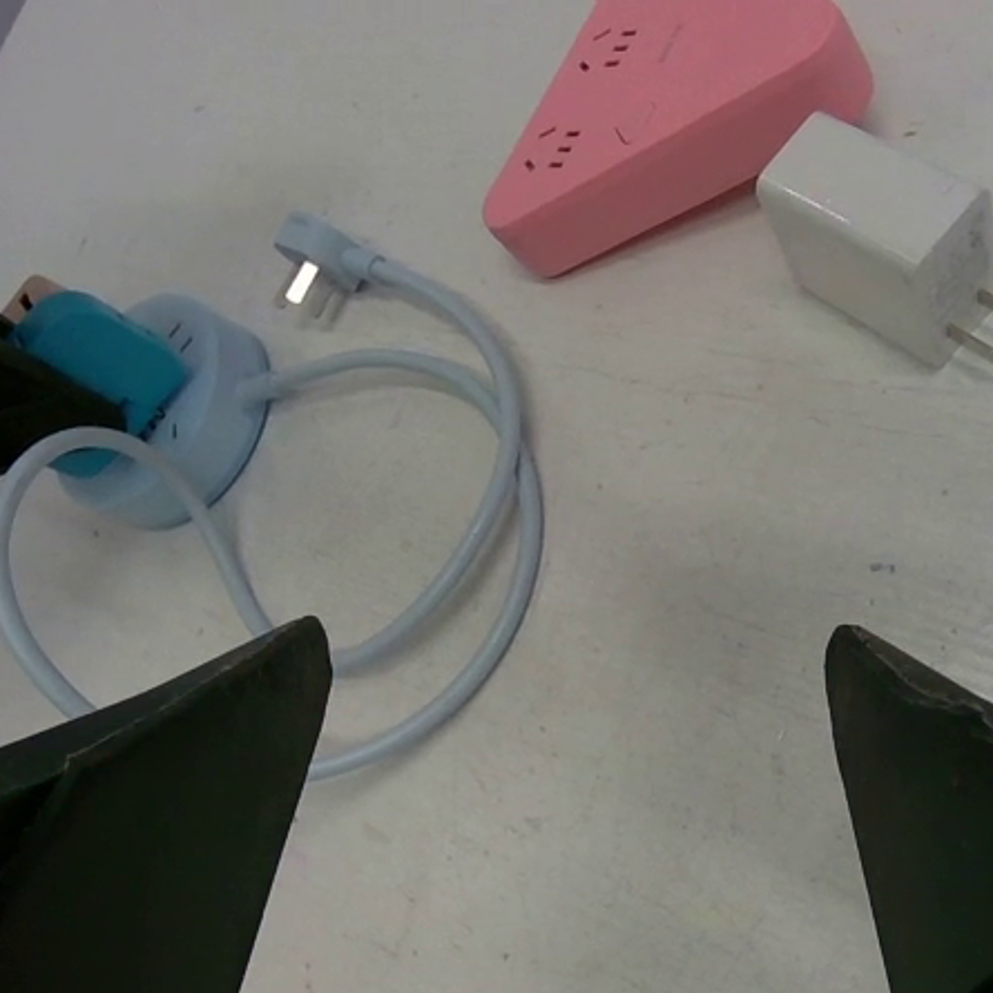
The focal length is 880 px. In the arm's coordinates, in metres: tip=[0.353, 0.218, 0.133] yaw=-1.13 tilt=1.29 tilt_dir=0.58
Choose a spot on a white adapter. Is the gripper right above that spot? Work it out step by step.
White adapter: at (887, 235)
Spot straight below the gripper: (762, 744)
Offset right in the image ≈ 0.056 m
Offset up in the image ≈ 0.113 m
Image right, in the arm's axes = (cos(yaw), sin(yaw)) = (cos(-1.13), sin(-1.13)) = (0.427, -0.904)
Image up, in the arm's axes = (-sin(yaw), cos(yaw)) = (0.904, 0.427)
Move = offset right × image right + offset up × image up = 0.056 × (0.427, -0.904) + 0.113 × (0.904, 0.427) = (0.126, -0.002) m
New position = tip + move = (0.353, 0.218) + (0.126, -0.002) = (0.479, 0.216) m
Length of the move = √(0.126² + (-0.002)²) = 0.126 m
Lined up (within 0.02 m)? 0.126 ≥ 0.02, so no
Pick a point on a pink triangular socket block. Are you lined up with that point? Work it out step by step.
Pink triangular socket block: at (672, 99)
Spot straight below the gripper: (762, 744)
Offset right in the image ≈ -0.003 m
Offset up in the image ≈ 0.195 m
Image right, in the arm's axes = (cos(yaw), sin(yaw)) = (cos(-1.13), sin(-1.13)) = (0.427, -0.904)
Image up, in the arm's axes = (-sin(yaw), cos(yaw)) = (0.904, 0.427)
Move = offset right × image right + offset up × image up = -0.003 × (0.427, -0.904) + 0.195 × (0.904, 0.427) = (0.175, 0.086) m
New position = tip + move = (0.353, 0.218) + (0.175, 0.086) = (0.528, 0.304) m
Length of the move = √(0.175² + 0.086²) = 0.195 m
Lined up (within 0.02 m)? 0.195 ≥ 0.02, so no
